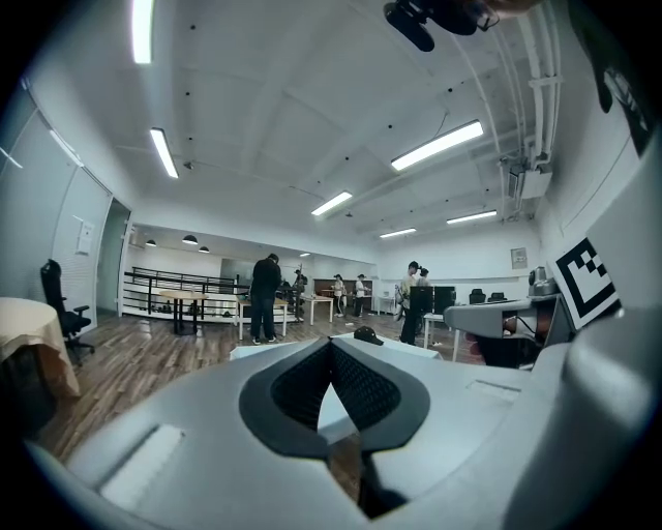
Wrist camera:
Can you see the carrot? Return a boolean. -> false
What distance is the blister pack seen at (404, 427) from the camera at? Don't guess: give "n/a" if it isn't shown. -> n/a
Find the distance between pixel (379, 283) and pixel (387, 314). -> ~131 centimeters
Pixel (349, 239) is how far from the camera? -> ~577 centimeters
